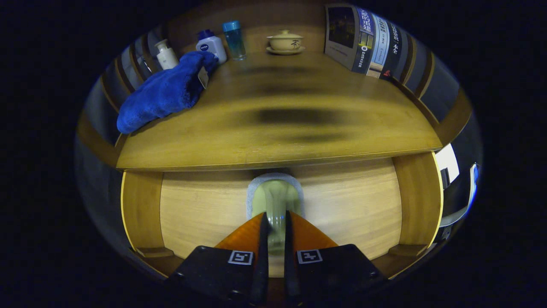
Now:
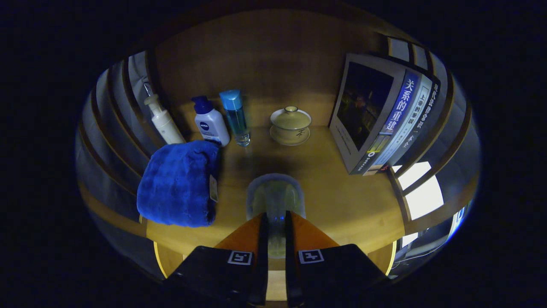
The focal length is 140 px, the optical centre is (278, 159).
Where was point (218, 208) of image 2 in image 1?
[204, 97]
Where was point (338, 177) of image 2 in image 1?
[340, 73]
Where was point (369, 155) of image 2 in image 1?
[362, 48]
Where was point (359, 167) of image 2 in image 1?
[358, 62]
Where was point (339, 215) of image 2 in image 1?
[352, 94]
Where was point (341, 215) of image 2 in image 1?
[354, 94]
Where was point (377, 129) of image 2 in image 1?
[357, 28]
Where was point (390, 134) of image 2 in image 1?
[371, 33]
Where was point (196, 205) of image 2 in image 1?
[180, 76]
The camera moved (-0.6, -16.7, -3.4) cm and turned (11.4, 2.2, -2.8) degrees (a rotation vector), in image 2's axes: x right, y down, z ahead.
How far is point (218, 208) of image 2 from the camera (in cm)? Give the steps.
Match in image 1: (204, 97)
Lens distortion: too large to triangulate
Estimated depth ≈ 20.6 cm
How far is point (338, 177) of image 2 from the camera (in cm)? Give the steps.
Match in image 1: (340, 73)
Lens distortion: too large to triangulate
Estimated depth ≈ 24.8 cm
